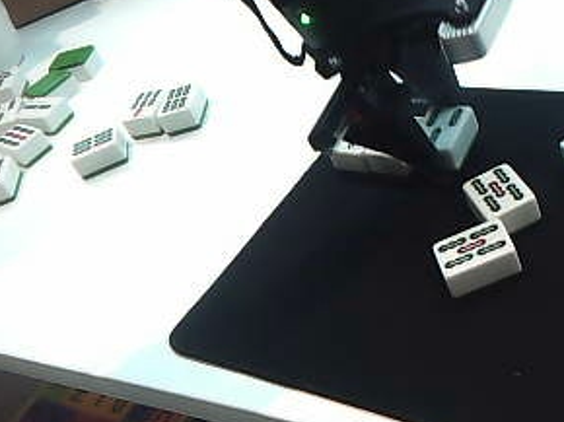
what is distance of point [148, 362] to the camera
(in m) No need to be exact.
Approx. 0.59 metres
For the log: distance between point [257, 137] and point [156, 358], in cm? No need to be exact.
Approx. 24 centimetres
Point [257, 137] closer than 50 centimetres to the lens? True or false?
False
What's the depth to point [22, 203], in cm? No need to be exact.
Approx. 83 centimetres
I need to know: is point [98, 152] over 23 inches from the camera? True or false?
True
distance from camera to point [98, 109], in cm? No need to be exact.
Approx. 91 centimetres
